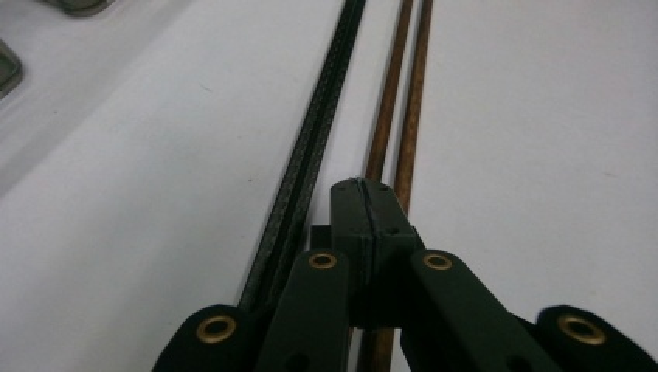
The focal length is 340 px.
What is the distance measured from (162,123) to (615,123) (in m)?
0.21

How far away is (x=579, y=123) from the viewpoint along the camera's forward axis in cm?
15.9

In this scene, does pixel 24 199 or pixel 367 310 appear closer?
pixel 367 310

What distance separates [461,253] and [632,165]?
99 millimetres

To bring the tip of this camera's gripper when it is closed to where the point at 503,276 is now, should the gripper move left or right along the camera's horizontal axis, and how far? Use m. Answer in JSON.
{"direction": "right", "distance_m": 0.054}

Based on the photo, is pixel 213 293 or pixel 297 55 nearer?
pixel 213 293

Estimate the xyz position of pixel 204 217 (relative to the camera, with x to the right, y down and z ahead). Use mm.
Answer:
(-44, 11, 118)

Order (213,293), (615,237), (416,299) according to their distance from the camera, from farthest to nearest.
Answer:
(615,237) > (213,293) > (416,299)

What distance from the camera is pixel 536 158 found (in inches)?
5.79

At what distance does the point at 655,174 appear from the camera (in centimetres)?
15.1

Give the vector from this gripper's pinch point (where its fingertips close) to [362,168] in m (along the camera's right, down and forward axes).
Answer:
(0.004, -0.014, 0.021)

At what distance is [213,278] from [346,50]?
0.12m

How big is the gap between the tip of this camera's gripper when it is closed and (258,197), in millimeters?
37

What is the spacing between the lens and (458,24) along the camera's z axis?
17.9 cm

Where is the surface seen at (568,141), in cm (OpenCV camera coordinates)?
(11.0, -2.0, 15.3)

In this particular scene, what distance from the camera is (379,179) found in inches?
5.19

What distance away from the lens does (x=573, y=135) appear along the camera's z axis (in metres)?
0.15

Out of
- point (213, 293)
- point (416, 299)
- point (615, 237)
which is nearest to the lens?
point (416, 299)

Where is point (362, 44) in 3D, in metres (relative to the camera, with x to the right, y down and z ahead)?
(0.016, -0.069, 0.164)

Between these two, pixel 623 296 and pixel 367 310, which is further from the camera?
pixel 623 296

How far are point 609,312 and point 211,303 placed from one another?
140mm

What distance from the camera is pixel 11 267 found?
10.4cm

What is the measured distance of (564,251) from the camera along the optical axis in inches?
5.09

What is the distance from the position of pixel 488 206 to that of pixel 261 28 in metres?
0.13

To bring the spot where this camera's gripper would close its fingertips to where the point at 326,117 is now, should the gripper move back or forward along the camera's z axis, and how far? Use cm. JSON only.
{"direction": "forward", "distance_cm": 2.5}

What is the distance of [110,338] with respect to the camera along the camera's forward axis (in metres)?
0.10
